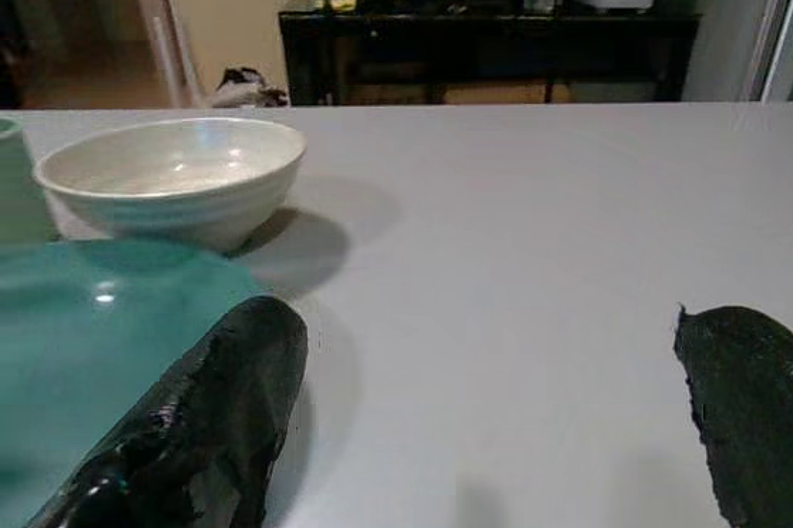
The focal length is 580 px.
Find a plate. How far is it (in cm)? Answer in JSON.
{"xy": [100, 315], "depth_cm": 29.5}
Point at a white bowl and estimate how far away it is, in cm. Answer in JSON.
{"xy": [207, 155], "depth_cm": 41.8}
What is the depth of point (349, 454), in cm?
23.3
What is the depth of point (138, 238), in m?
0.322
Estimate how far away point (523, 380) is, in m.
0.274
